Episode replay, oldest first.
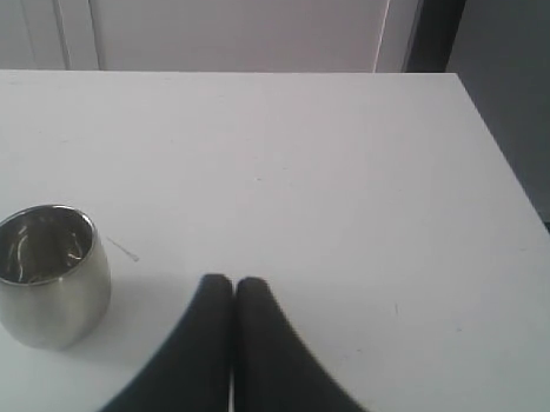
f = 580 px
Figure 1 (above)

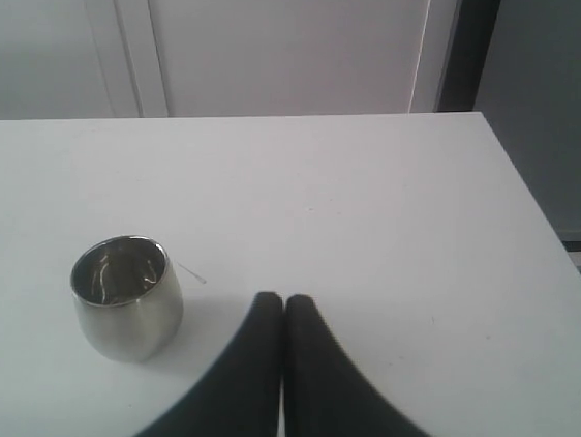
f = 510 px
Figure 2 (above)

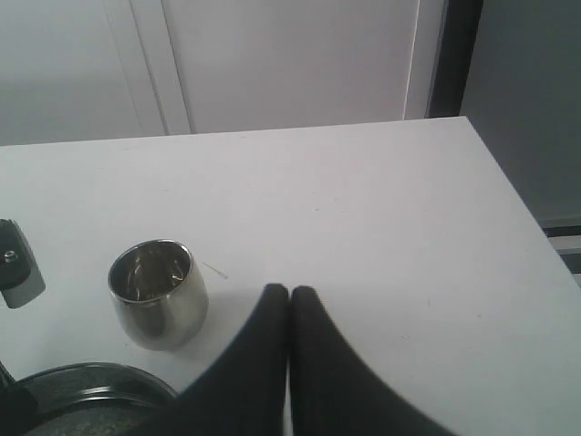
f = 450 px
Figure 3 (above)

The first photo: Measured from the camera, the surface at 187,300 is 17.2 inches away.
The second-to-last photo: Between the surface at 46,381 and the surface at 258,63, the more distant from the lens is the surface at 258,63.
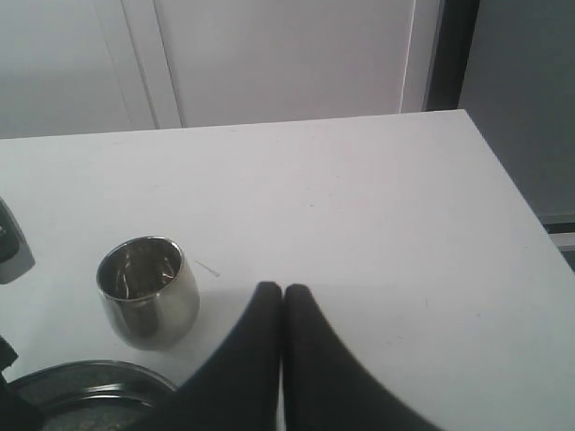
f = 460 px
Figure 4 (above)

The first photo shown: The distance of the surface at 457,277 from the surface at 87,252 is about 11.1 inches.
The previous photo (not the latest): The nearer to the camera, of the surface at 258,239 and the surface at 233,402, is the surface at 233,402.
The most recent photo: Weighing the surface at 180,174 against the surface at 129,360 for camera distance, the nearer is the surface at 129,360.
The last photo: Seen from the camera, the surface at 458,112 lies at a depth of 27.1 inches.
